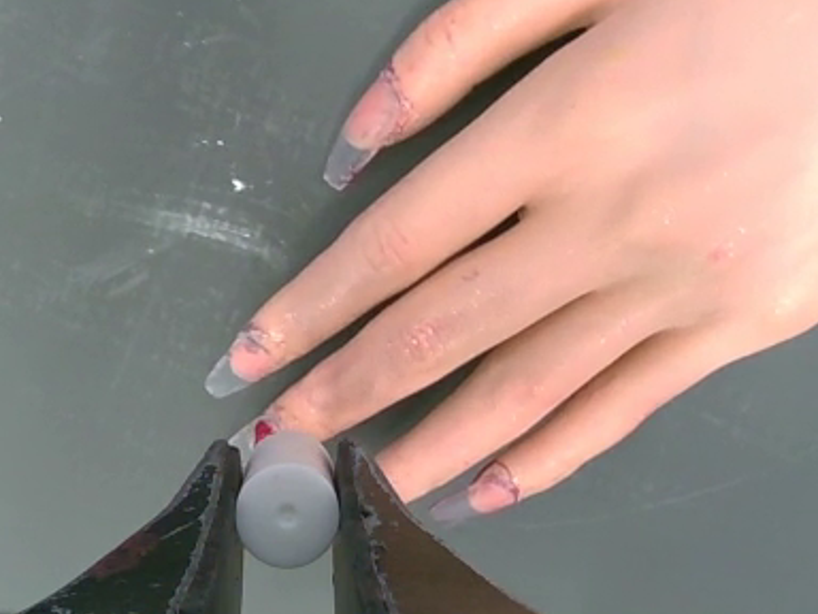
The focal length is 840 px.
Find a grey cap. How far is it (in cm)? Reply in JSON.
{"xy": [286, 502], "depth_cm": 11.7}
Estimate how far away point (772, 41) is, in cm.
13.3
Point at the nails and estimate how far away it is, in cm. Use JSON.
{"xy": [358, 143], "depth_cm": 17.0}
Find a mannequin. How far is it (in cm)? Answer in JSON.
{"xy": [742, 105], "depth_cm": 13.5}
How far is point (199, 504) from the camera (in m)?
0.114
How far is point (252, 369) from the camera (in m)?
0.180
